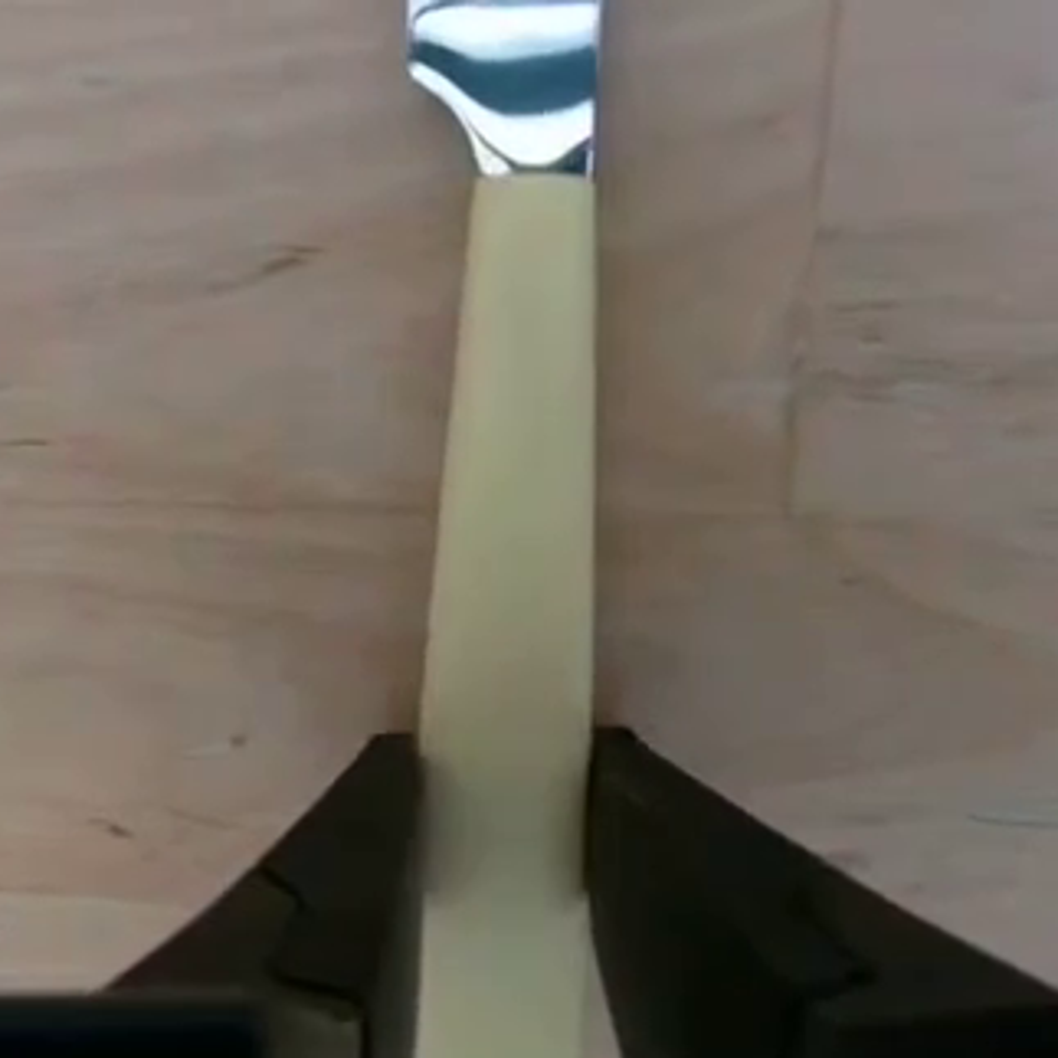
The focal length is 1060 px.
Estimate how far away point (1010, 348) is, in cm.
8.2
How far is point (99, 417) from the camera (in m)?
0.094
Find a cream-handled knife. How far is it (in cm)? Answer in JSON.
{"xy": [499, 50], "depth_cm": 8.0}
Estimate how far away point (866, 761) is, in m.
0.094
